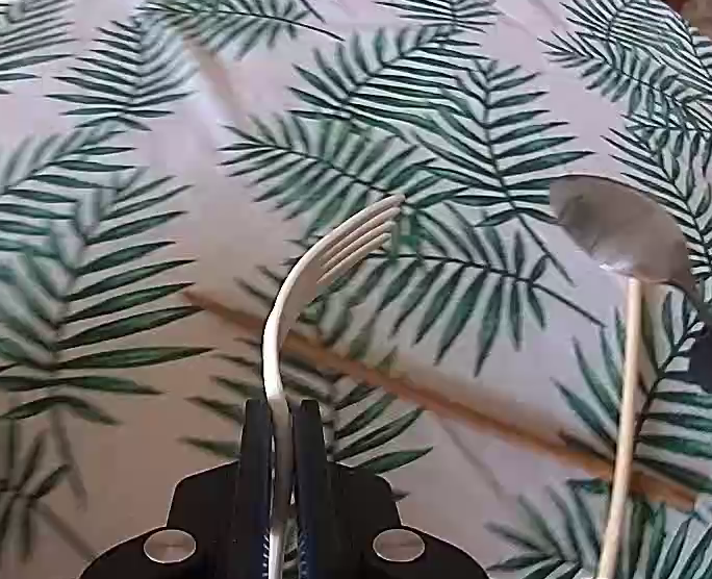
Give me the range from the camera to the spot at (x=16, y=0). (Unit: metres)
0.359
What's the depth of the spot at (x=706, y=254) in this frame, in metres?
0.277
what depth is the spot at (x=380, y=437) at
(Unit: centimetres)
21.5
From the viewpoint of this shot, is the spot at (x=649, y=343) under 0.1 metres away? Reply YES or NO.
NO
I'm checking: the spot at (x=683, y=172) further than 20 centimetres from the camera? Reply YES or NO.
YES
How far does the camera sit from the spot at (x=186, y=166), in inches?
11.0
